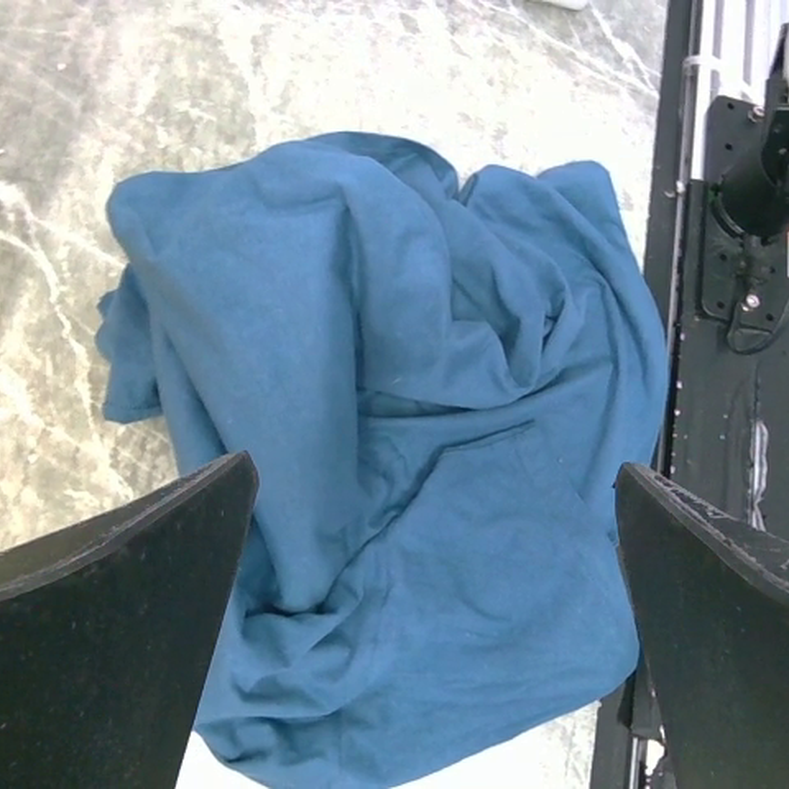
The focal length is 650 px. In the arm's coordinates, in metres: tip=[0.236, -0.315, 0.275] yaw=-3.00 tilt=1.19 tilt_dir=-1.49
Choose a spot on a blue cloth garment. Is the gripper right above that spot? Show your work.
Blue cloth garment: pixel (429, 354)
Where the gripper would land: (384, 548)
Offset right in the picture ≈ 0.018 m
Offset up in the picture ≈ 0.104 m
Picture right, in the arm's axes = (cos(yaw), sin(yaw)) = (cos(-3.00), sin(-3.00)) = (-0.990, -0.141)
Picture up, in the arm's axes = (-sin(yaw), cos(yaw)) = (0.141, -0.990)
Move = offset right × picture right + offset up × picture up = 0.018 × (-0.990, -0.141) + 0.104 × (0.141, -0.990) = (-0.003, -0.105) m
New position = tip + move = (0.236, -0.315) + (-0.003, -0.105) = (0.233, -0.420) m
Distance to move = √((-0.003)² + (-0.105)²) = 0.105 m
Lined up (within 0.02 m)? 0.105 ≥ 0.02, so no
